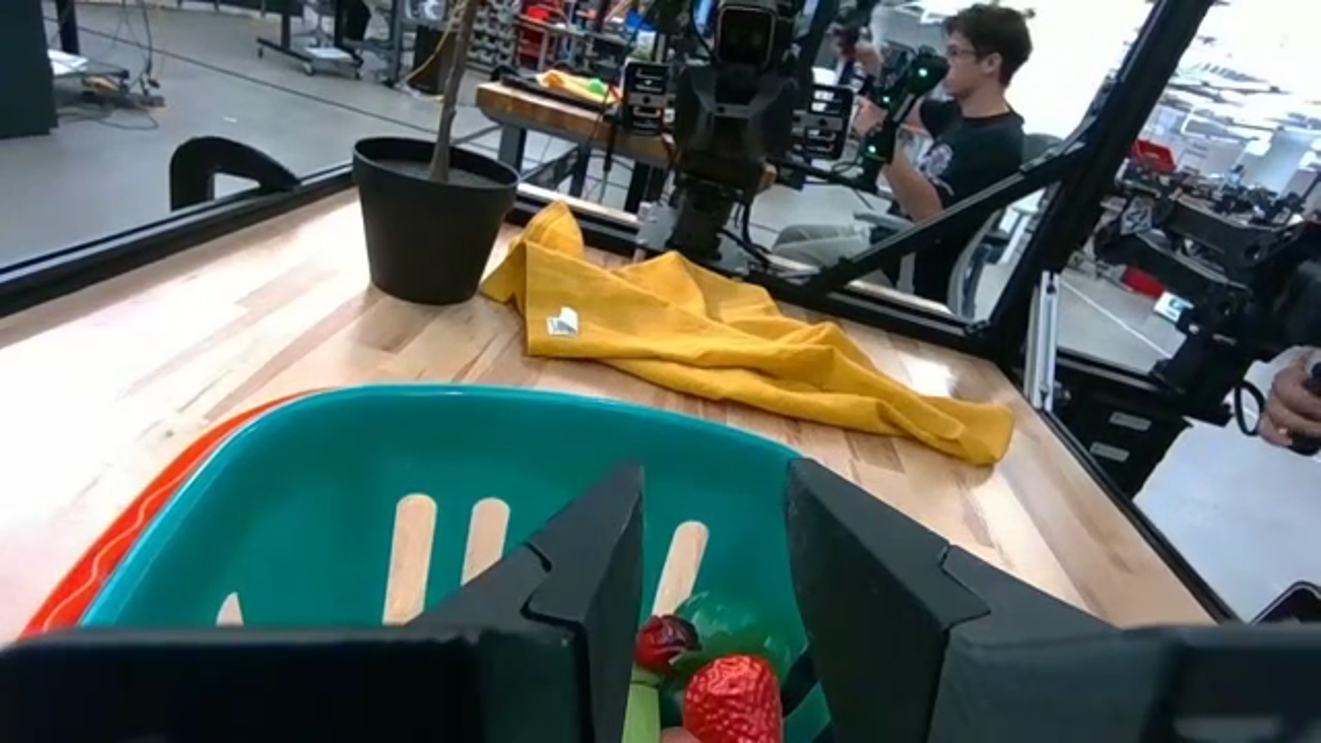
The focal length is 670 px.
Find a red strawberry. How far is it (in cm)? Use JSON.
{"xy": [731, 698], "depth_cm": 20.3}
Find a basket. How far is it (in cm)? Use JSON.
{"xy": [360, 502], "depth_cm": 23.1}
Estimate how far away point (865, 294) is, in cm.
78.3
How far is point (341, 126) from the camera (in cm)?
425.3
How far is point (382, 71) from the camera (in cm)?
585.6
